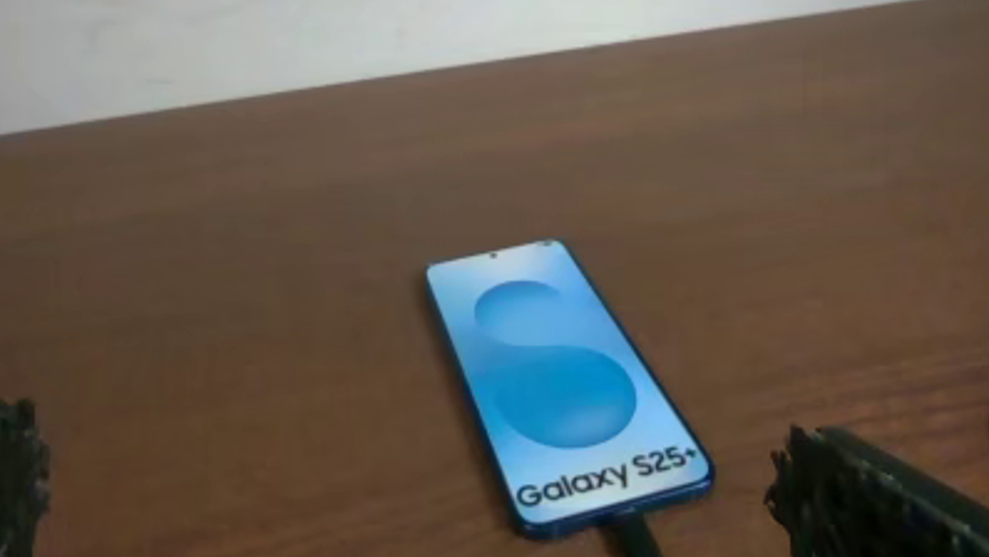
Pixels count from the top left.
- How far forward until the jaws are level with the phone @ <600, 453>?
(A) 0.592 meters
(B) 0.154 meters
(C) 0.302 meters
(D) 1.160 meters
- (B) 0.154 meters
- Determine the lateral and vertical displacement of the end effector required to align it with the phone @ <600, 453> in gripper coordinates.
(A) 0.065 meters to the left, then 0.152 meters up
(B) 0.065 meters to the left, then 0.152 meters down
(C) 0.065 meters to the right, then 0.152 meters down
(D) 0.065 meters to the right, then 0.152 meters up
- (C) 0.065 meters to the right, then 0.152 meters down
